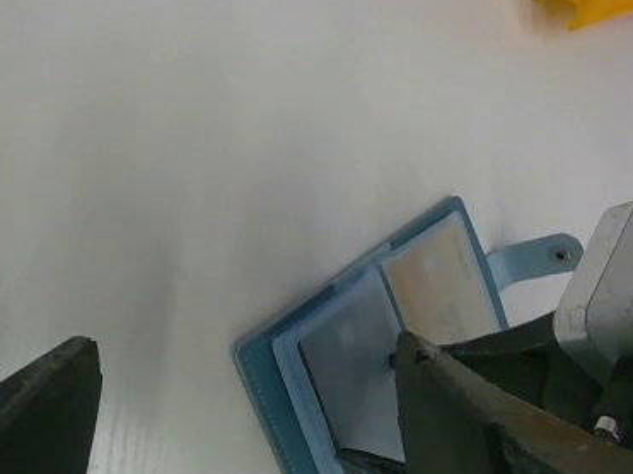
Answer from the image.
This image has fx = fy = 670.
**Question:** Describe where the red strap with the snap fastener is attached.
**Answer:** The strap with the snap fastener is blue, not red, and it's attached to the edge of the blue wallet-like item.

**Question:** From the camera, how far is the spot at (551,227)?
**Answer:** 41.4 cm.

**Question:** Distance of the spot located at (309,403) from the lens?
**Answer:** Somewhere near 27.6 cm.

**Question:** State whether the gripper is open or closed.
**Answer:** It's open.

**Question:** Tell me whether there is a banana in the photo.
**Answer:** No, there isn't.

